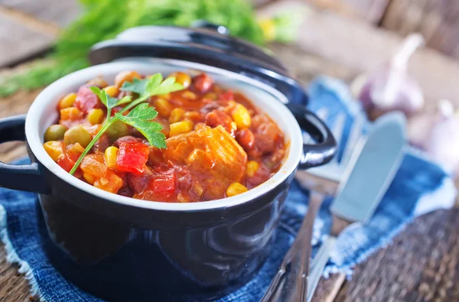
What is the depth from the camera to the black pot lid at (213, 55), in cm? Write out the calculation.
Opposite edges: (88, 52), (307, 96)
Actual size parallel to the image plane ≈ 10.3 cm
Apparent size = √((307 - 88)² + (96 - 52)²) = 223 px
Focal length ≈ 750 px
Depth = focal length × actual size / apparent size = 750 × 10.3 / 223 = 34.6 cm
